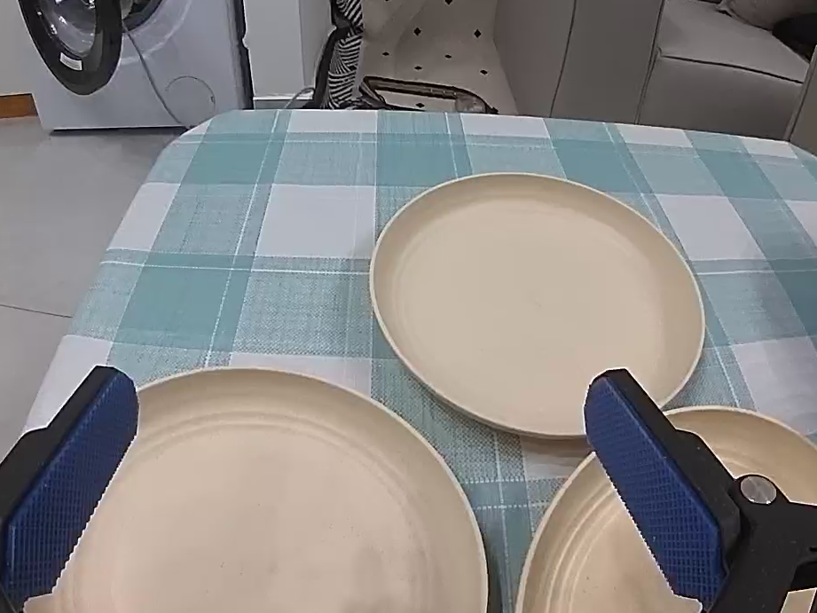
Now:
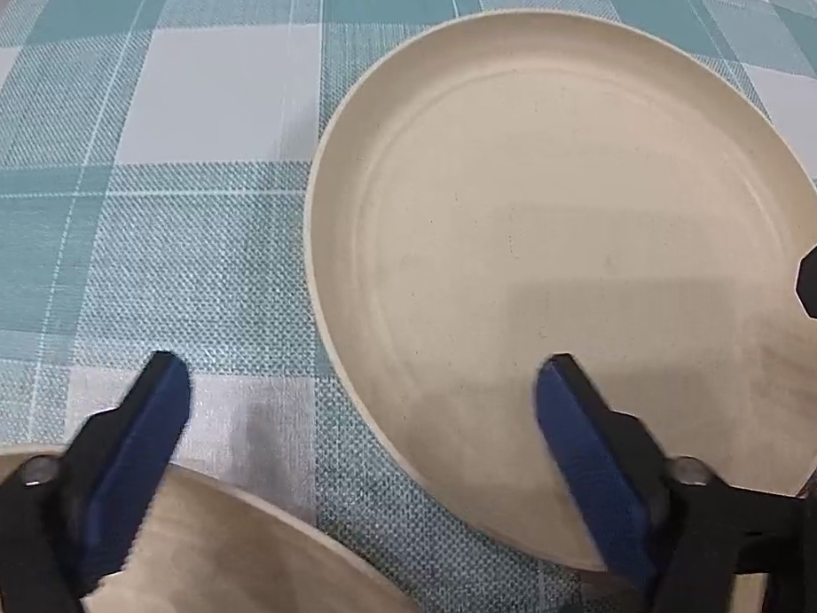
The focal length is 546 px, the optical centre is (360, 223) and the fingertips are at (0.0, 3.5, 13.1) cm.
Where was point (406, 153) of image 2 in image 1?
[423, 251]
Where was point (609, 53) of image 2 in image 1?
[548, 196]
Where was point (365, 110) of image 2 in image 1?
[400, 228]
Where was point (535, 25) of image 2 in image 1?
[504, 181]
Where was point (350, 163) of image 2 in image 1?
[392, 253]
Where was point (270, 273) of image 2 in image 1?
[349, 311]
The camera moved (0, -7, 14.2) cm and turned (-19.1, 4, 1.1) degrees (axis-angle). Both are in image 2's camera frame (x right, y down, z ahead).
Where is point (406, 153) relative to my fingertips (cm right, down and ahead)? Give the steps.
Same point in image 1: (423, 251)
Lens distortion: small
With the camera's turn undone = (423, 251) rotated by (19.1, -4, -1.1) degrees = (385, 64)
Shift in y = 64 - 153 = -89 px
Pixels from centre = 64 - 223 = -159 px
Depth = (focal length × move down - pixels from centre × move ahead) / shift = (546 × (-7) - (-159) × 14.2) / (-89) = (-3822 - (-2257.8)) / (-89) = -1564.2 / (-89) = 17.6 cm
Right of the camera = (x - centre x) × depth / focal length = (406 - 360) × 17.6 / 546 = 1.5 cm
Down from the camera = (y - centre y) × depth / focal length = (153 - 223) × 17.6 / 546 = -2.3 cm
Offset = (right, down, depth) - fingertips = (1.5, -2.3, 17.6) - (0.0, 3.5, 13.1) = (1.5, -5.8, 4.5) cm
Between the fingers? no
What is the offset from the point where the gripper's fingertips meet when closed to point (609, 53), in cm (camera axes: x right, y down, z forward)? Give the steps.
Same point in image 1: (548, 196)
Lens distortion: too large to triangulate
Depth ≈ 20.9 cm
Right of the camera ≈ 10.7 cm
Down from the camera ≈ -7.3 cm
Offset = (right, down, depth) - fingertips = (10.7, -7.3, 20.9) - (0.0, 3.5, 13.1) = (10.7, -10.8, 7.8) cm
Between the fingers? no
